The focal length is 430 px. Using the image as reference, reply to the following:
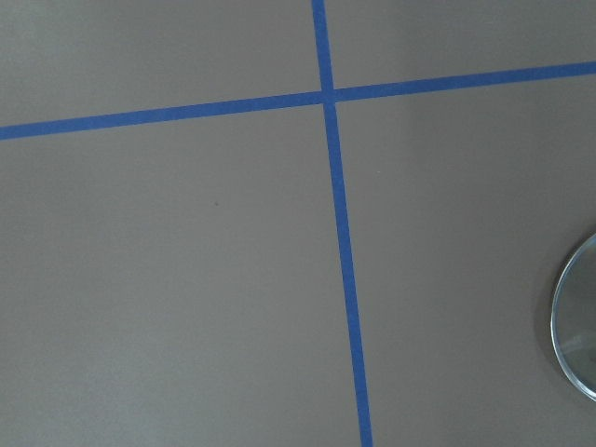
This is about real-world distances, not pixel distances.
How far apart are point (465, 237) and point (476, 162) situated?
63mm

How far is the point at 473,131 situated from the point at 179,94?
241mm

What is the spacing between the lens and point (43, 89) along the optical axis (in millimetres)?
342

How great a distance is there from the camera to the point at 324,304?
0.363 m

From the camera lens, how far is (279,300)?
14.22 inches

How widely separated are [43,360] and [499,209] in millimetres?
401

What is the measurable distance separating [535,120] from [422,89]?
98 millimetres

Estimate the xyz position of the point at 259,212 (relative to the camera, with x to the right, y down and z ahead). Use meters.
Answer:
(-0.032, -0.010, 0.355)

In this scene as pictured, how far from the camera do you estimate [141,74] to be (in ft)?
1.125

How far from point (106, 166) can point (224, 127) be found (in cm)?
10.0

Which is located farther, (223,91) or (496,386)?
(496,386)

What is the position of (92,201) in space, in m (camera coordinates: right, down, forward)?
(-0.166, -0.019, 0.350)

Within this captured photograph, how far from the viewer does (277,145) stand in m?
0.351

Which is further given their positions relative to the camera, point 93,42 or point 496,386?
point 496,386

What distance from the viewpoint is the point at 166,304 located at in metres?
0.359

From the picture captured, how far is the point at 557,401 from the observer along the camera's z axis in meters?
0.376

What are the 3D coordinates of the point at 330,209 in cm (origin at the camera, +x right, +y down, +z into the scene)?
(2.6, -1.3, 35.6)

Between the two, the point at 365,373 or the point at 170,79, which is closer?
the point at 170,79

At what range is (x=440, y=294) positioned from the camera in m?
0.365

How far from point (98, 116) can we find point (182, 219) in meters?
0.105

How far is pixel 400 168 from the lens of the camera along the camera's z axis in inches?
13.99
